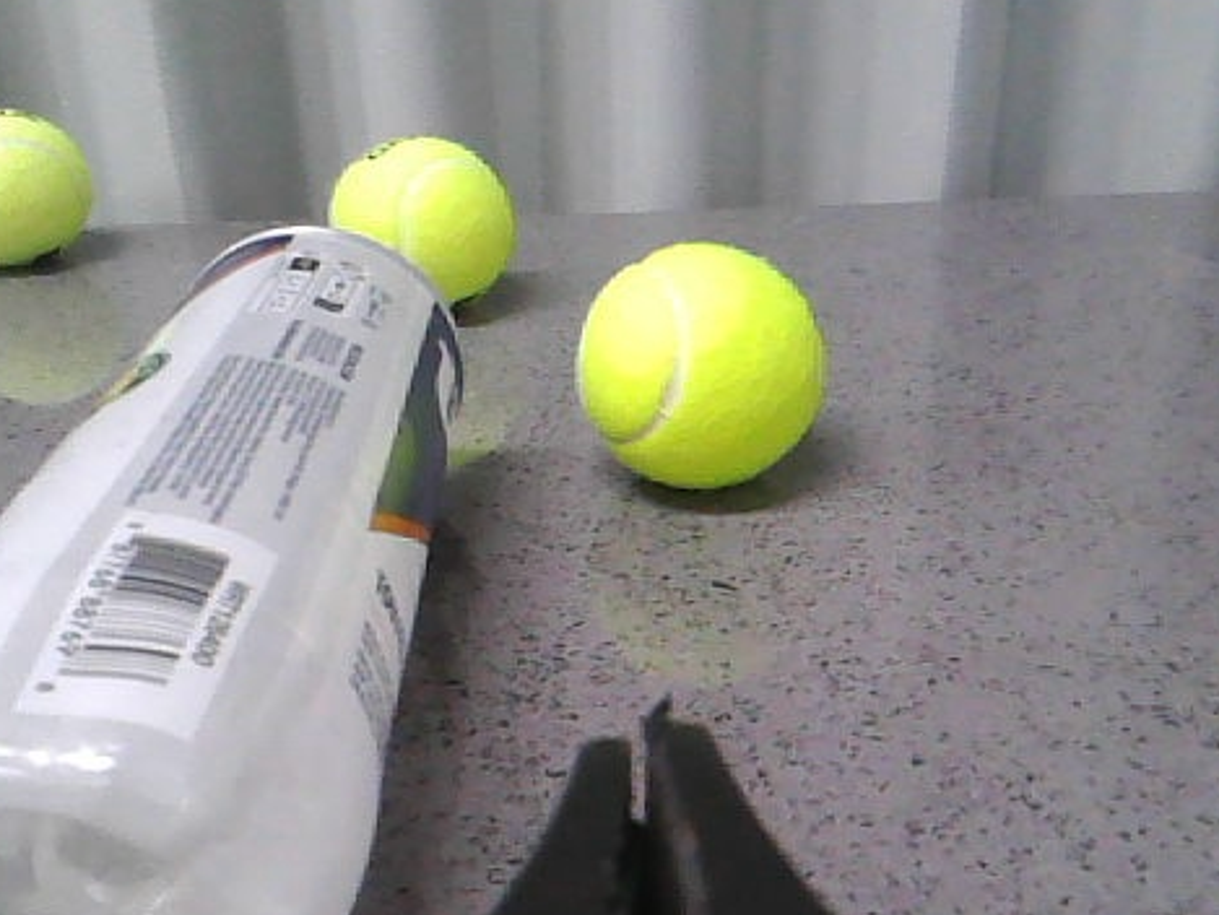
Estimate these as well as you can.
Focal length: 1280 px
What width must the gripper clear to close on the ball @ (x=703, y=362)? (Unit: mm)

About 67 millimeters

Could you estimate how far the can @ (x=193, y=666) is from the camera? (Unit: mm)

About 174 millimeters

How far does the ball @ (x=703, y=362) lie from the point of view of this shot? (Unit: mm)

About 318 millimeters

